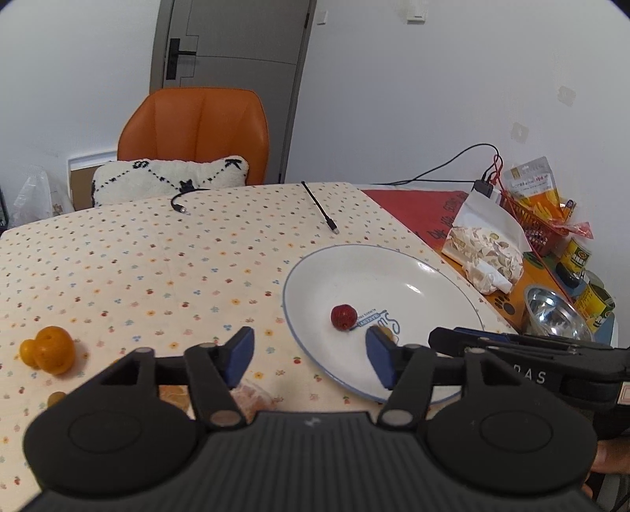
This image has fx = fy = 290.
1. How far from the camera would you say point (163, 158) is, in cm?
78.6cm
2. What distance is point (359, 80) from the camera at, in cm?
116.3cm
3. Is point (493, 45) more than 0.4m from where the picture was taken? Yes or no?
yes
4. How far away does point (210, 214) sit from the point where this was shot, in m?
0.429m
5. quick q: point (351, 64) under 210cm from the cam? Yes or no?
yes
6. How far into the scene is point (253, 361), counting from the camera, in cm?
24.0cm
